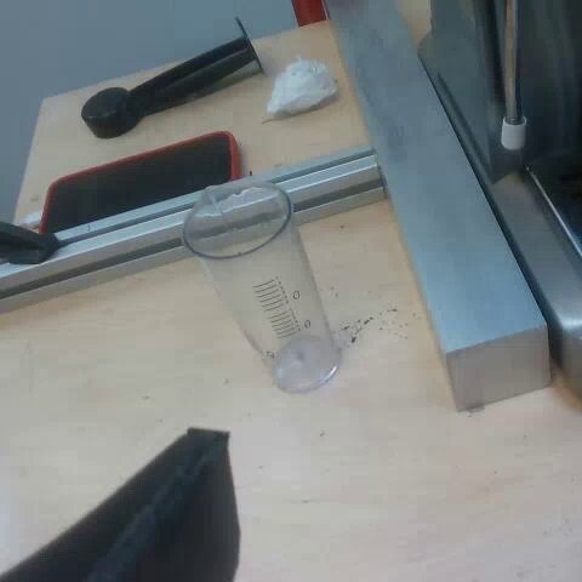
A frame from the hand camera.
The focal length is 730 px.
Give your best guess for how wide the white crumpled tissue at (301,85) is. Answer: Around 5.4 cm
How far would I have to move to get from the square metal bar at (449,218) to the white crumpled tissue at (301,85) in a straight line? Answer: Around 24.4 cm
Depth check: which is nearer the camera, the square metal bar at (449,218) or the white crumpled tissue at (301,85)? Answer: The square metal bar
